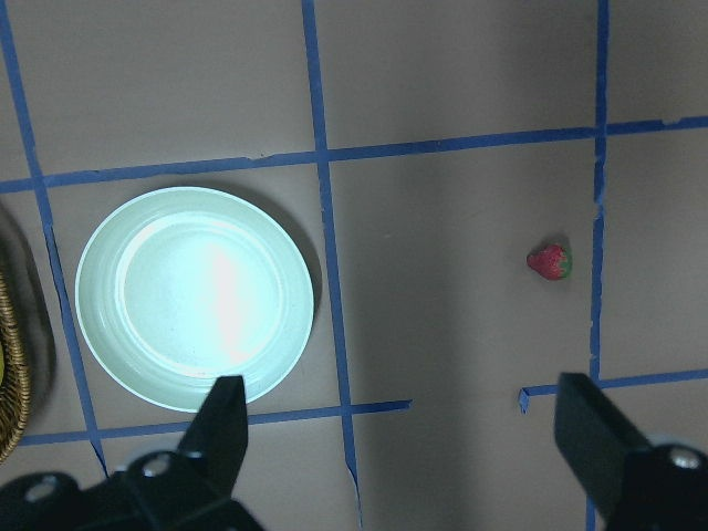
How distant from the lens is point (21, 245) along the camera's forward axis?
438 millimetres

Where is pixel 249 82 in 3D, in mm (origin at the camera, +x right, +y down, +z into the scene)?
(-91, -145, 415)

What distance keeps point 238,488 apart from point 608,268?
40.6 centimetres

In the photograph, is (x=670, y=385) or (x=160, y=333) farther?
(x=670, y=385)

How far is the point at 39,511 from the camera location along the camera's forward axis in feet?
0.29

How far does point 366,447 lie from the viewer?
0.50m

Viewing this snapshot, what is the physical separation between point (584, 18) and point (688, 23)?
88mm

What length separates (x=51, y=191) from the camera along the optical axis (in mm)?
429

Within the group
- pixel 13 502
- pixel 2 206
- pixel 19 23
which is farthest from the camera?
pixel 2 206

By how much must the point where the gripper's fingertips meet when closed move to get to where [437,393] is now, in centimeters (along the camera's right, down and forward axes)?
(5.9, 8.4, 32.8)

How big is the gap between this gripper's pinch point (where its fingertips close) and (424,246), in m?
0.30

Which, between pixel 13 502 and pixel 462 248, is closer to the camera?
pixel 13 502

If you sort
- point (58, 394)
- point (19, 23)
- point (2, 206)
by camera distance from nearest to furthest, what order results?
1. point (19, 23)
2. point (2, 206)
3. point (58, 394)

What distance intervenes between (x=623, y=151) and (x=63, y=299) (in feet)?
1.64

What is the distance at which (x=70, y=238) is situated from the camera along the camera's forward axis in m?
0.44

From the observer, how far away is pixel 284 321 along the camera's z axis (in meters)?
0.45

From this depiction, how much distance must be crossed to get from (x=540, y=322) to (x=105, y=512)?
434mm

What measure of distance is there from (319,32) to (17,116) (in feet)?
0.83

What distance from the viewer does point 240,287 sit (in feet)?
1.48

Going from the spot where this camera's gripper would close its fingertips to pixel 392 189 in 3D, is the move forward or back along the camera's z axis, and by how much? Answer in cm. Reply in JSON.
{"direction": "forward", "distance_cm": 28.1}

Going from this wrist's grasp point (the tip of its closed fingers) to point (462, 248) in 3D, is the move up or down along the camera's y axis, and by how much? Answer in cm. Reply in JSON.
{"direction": "up", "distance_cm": 5.2}

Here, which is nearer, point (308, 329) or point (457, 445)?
point (308, 329)

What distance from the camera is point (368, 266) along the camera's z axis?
1.493ft

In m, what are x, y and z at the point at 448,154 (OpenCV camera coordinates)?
(0.072, -0.092, 0.436)

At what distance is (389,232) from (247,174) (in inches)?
5.13

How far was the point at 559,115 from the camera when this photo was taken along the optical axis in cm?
43.2

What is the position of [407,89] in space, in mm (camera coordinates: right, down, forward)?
(37, -142, 422)
